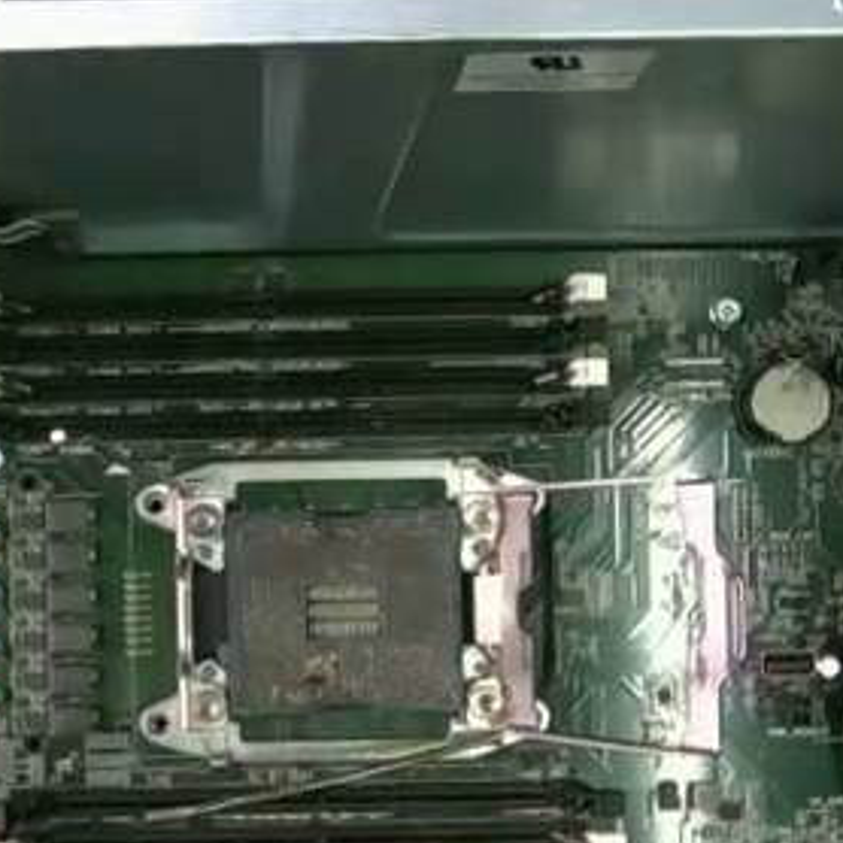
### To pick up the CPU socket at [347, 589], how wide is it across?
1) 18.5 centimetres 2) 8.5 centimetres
2) 8.5 centimetres

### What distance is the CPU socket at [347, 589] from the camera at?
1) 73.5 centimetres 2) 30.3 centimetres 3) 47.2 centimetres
2) 30.3 centimetres

